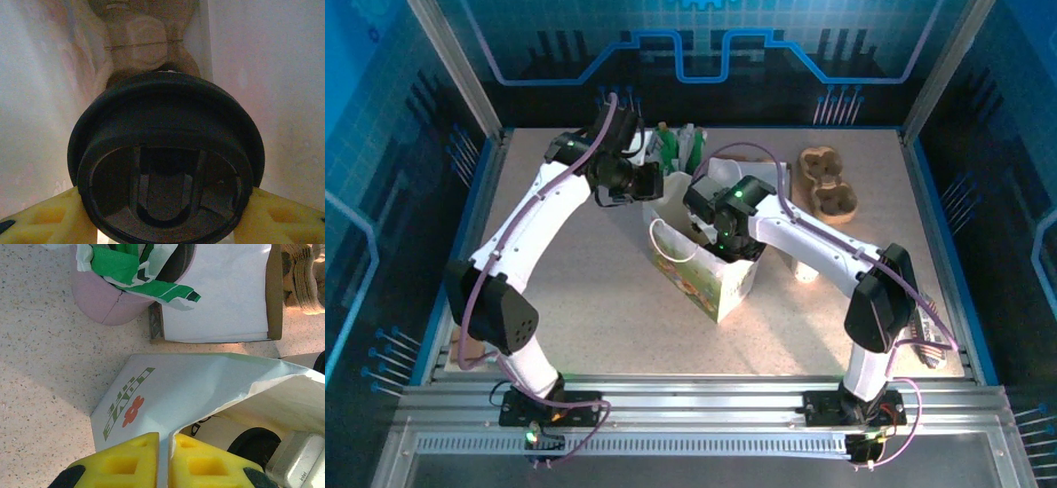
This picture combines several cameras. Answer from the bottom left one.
Which is closer to the camera if you compare the desk at (28, 354) and the spot at pixel (254, 440)? Comparing the desk at (28, 354) and the spot at pixel (254, 440), the smaller distance from the camera belongs to the spot at pixel (254, 440).
Which is closer to the camera if you compare the spot at pixel (116, 311) and the spot at pixel (79, 269)? Comparing the spot at pixel (116, 311) and the spot at pixel (79, 269), the smaller distance from the camera belongs to the spot at pixel (79, 269).
Which is closer to the camera if you compare the spot at pixel (37, 393) and the pink cup at (102, 304)? Comparing the spot at pixel (37, 393) and the pink cup at (102, 304), the smaller distance from the camera belongs to the pink cup at (102, 304).
Which is closer to the camera if you compare the spot at pixel (170, 436) and the spot at pixel (15, 329)? Comparing the spot at pixel (170, 436) and the spot at pixel (15, 329), the smaller distance from the camera belongs to the spot at pixel (170, 436).
Range to the spot at pixel (275, 435)? The spot at pixel (275, 435) sits 9.0 inches from the camera.
The spot at pixel (79, 269) and the spot at pixel (15, 329): distance? Measured point to point, the spot at pixel (79, 269) and the spot at pixel (15, 329) are 8.8 inches apart.
In three-dimensional space, how far apart are the desk at (28, 354) and the pink cup at (102, 304)? Straight-line distance, the desk at (28, 354) to the pink cup at (102, 304): 5.5 inches.
